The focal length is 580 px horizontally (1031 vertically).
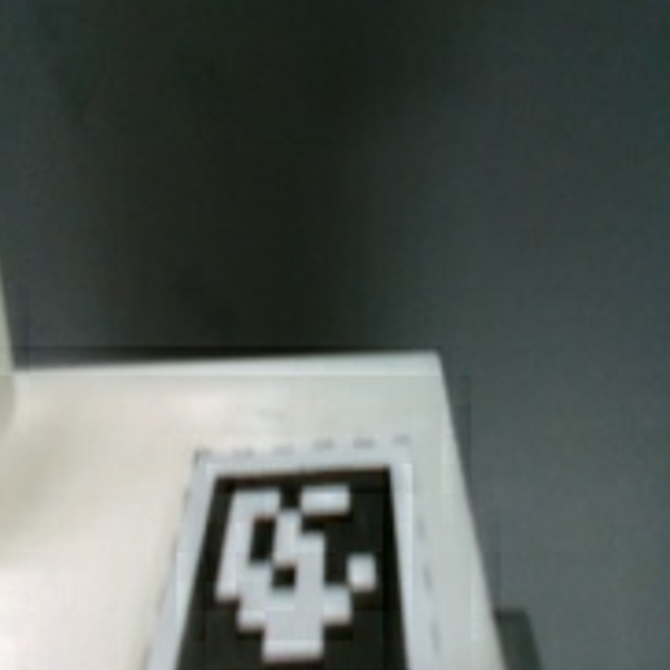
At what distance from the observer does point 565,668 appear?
150 millimetres

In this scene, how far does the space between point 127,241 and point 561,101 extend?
99mm

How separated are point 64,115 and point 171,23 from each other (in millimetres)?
28

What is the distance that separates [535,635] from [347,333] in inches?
2.63

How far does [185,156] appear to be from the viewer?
0.132m

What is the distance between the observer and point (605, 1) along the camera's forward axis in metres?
0.118

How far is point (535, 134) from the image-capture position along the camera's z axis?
124 mm

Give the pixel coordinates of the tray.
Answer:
(163, 487)

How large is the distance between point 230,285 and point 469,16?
6.3 cm

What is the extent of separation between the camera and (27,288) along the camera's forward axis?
0.467 ft

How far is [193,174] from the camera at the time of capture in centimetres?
13.3

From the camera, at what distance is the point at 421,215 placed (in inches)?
5.12

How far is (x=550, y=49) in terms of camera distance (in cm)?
12.1

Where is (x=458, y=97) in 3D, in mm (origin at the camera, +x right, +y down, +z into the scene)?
(27, -29, 124)

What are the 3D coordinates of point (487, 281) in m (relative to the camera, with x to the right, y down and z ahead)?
(0.035, -0.007, 0.132)
